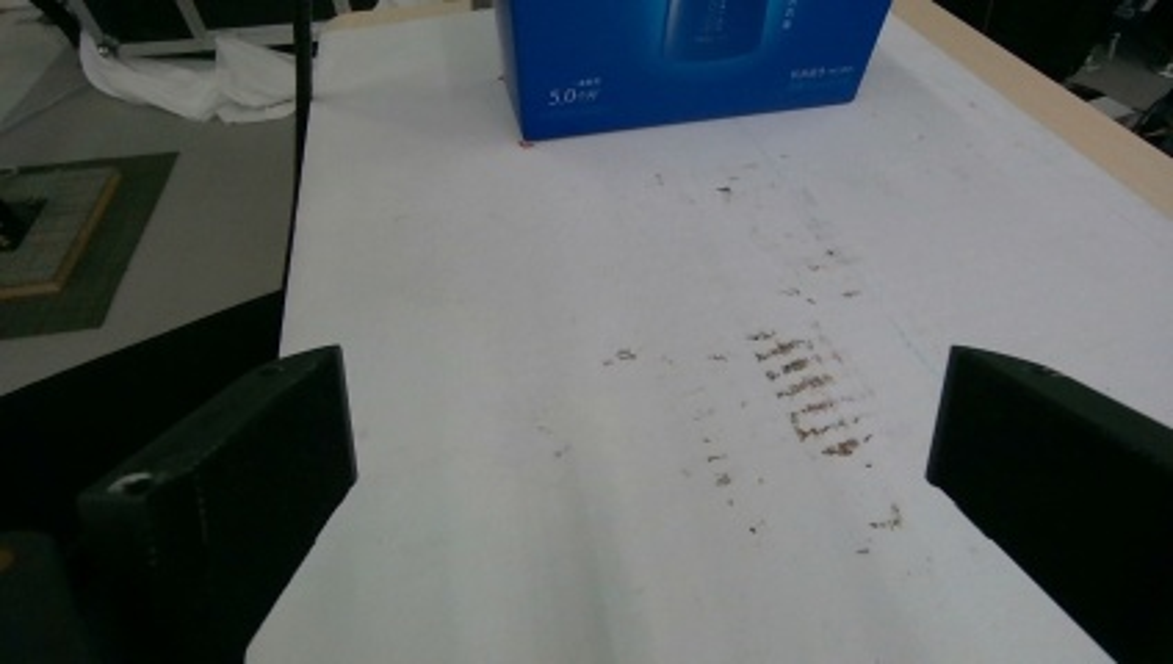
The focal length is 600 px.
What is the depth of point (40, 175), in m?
1.471
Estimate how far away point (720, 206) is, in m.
0.362
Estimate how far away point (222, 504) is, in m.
0.063
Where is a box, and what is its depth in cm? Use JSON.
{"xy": [618, 62], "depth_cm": 37.6}
